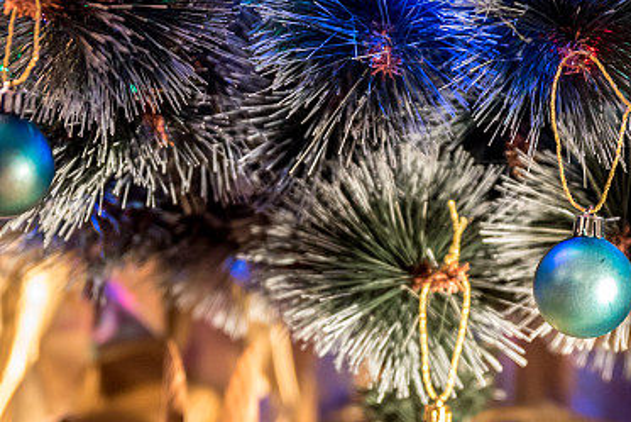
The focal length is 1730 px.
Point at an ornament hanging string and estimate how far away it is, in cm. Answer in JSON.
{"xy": [423, 302], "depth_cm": 72.1}
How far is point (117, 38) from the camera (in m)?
0.664
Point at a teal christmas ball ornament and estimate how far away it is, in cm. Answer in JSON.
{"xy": [584, 287], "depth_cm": 64.7}
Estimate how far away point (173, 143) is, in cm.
72.3
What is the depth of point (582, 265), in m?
0.649
